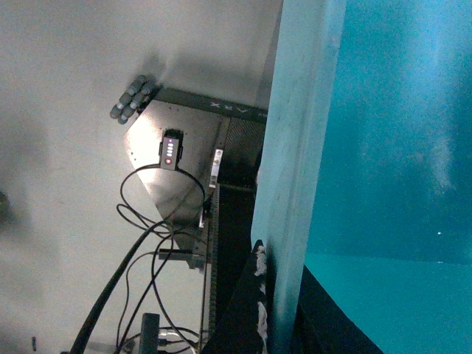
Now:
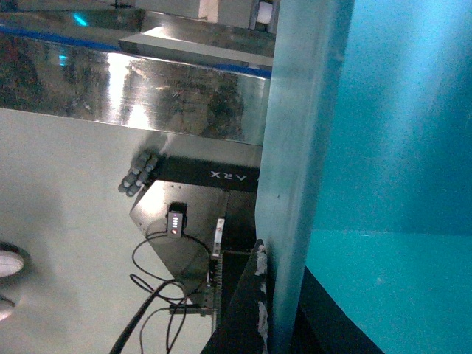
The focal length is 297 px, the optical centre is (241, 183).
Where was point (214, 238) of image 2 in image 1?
[210, 172]
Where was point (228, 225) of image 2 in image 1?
[226, 158]
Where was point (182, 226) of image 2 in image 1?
[177, 156]
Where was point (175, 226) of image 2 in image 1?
[169, 154]
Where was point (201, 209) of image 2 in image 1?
[199, 139]
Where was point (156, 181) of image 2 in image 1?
[152, 100]
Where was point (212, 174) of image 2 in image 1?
[212, 104]
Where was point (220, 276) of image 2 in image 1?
[217, 205]
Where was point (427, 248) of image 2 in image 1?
out of view
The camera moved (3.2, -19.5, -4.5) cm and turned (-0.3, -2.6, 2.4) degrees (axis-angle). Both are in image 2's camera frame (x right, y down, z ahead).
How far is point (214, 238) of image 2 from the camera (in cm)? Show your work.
In image 1: (210, 172)
Lens distortion: small
Corrected for the turn = (210, 172) rotated by (0.3, 2.6, -2.4) degrees = (223, 172)
Parallax in y = 172 - 238 = -66 px
Pixels from centre = 172 - 183 = -11 px
Depth = (focal length × move down - pixels from centre × move ahead) / parallax = (297 × (-19.5) - (-11) × (-4.5)) / (-66) = (-5791.5 - 49.5) / (-66) = -5841 / (-66) = 88.5 cm
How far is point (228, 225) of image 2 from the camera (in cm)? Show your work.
In image 1: (226, 158)
Lens distortion: small
Corrected for the turn = (226, 158) rotated by (0.3, 2.6, -2.4) degrees = (238, 157)
Parallax in y = 157 - 225 = -68 px
Pixels from centre = 157 - 183 = -26 px
Depth = (focal length × move down - pixels from centre × move ahead) / parallax = (297 × (-19.5) - (-26) × (-4.5)) / (-68) = (-5791.5 - 117) / (-68) = -5908.5 / (-68) = 86.9 cm
